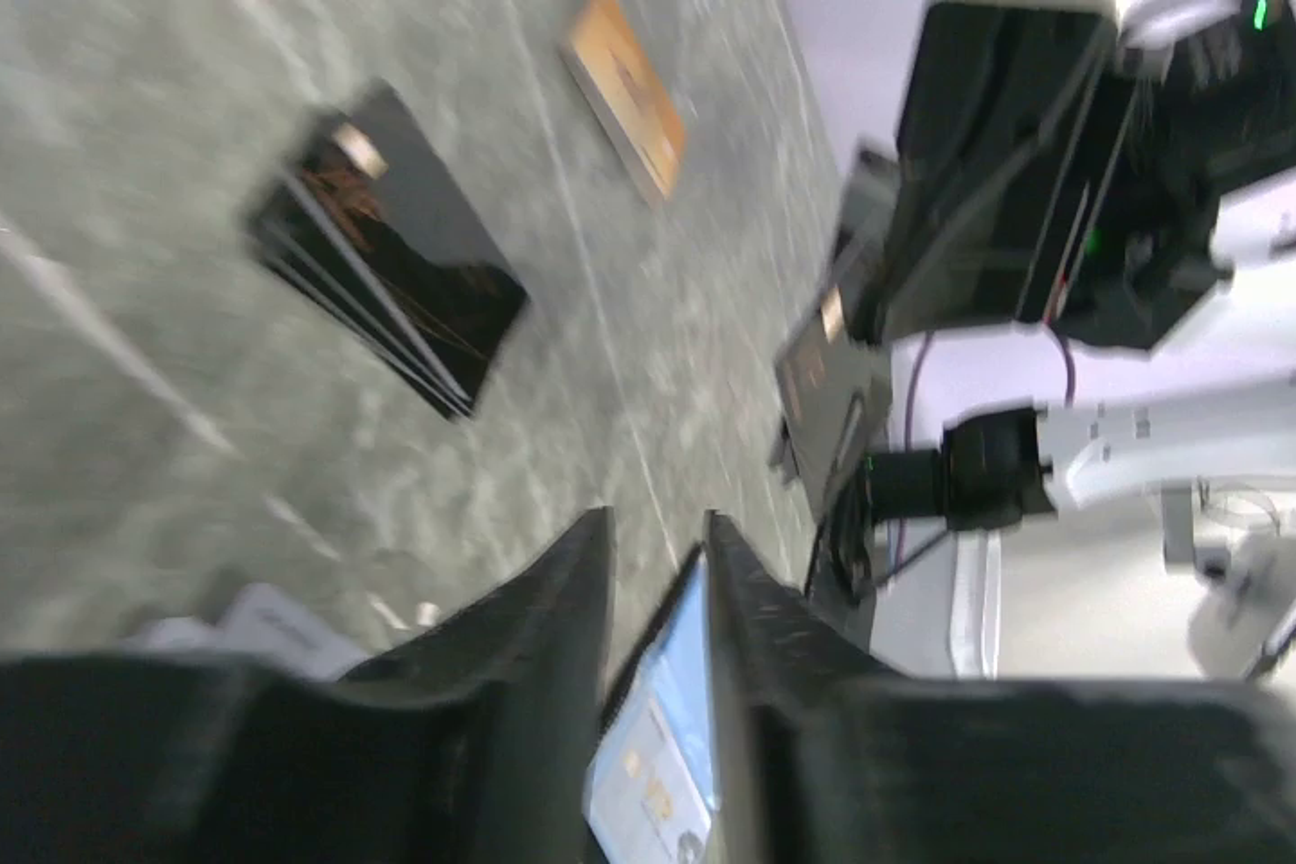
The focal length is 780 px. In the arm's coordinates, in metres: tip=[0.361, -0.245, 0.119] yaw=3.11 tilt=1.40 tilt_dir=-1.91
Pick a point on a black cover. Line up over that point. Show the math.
Black cover: pixel (375, 242)
Going straight down, the gripper lands at: (305, 568)
Offset right in the picture ~ -0.002 m
Offset up in the picture ~ 0.094 m
Picture right, in the arm's axes = (cos(yaw), sin(yaw)) = (cos(3.11), sin(3.11)) = (-1.000, 0.032)
Picture up, in the arm's axes = (-sin(yaw), cos(yaw)) = (-0.032, -1.000)
Move = offset right * picture right + offset up * picture up = -0.002 * (-1.000, 0.032) + 0.094 * (-0.032, -1.000) = (-0.001, -0.094) m
Goal = tip + move = (0.361, -0.245) + (-0.001, -0.094) = (0.360, -0.339) m
Length of the move = sqrt((-0.001)**2 + (-0.094)**2) = 0.094 m
Lined up before moving (within 0.02 m)? 0.094 >= 0.02, so no
